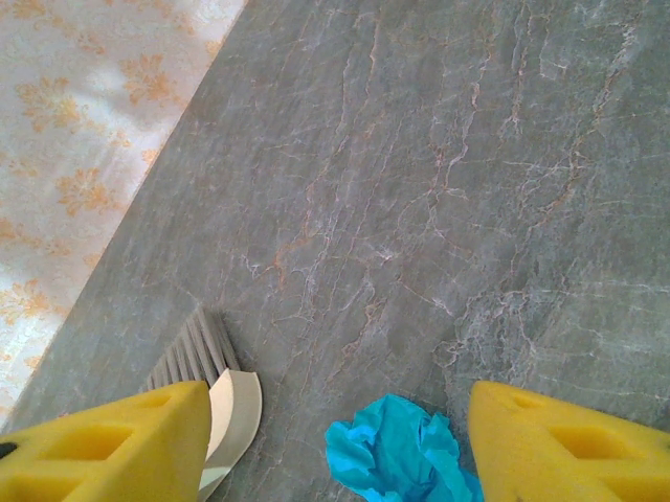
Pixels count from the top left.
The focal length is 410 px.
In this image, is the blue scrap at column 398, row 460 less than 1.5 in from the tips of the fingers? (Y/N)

N

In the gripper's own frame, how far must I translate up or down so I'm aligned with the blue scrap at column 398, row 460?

down by 2.9 in

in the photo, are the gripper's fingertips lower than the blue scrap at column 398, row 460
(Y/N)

N

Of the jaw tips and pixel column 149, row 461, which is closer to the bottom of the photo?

pixel column 149, row 461

